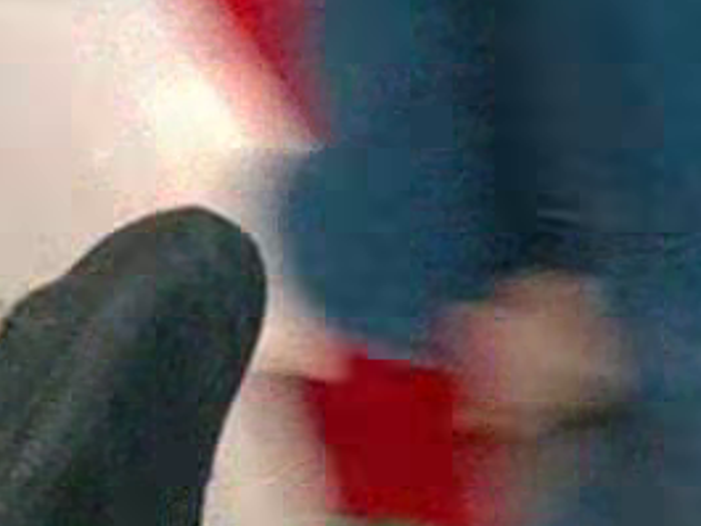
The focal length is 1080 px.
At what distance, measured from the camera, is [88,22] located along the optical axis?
19.43 inches

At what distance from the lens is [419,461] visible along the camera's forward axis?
815 millimetres

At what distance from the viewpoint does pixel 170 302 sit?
0.084 metres

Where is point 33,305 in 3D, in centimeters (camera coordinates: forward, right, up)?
(8.1, -2.3, -0.3)

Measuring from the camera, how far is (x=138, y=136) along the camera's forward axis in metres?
0.528

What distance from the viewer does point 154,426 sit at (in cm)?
7.9

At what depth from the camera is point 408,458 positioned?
815 millimetres

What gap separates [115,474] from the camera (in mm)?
73

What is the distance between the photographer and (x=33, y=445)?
0.068 m

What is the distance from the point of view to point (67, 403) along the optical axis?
0.071 meters
